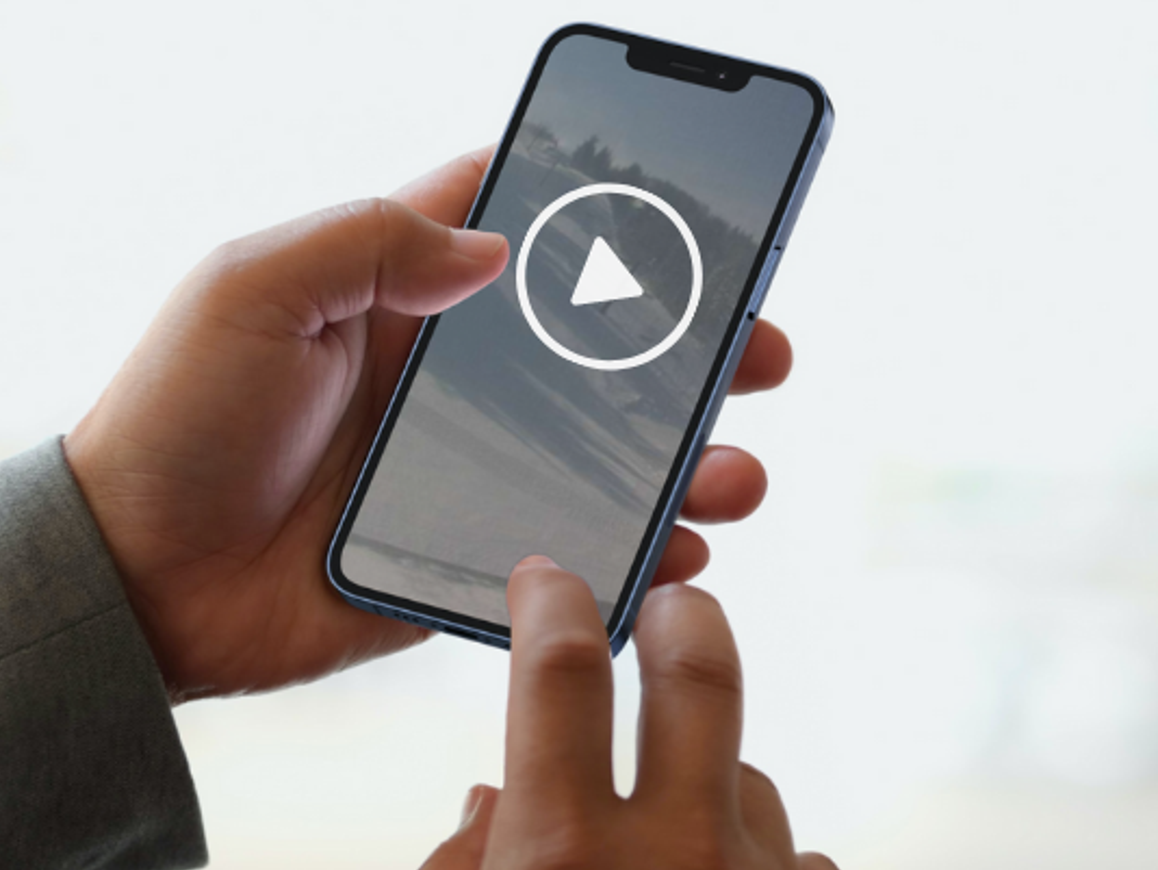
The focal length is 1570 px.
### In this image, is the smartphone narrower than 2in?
No.

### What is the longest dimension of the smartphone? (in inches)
I make the smartphone about 5.5in.

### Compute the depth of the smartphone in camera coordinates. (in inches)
About 13.6in from the camera.

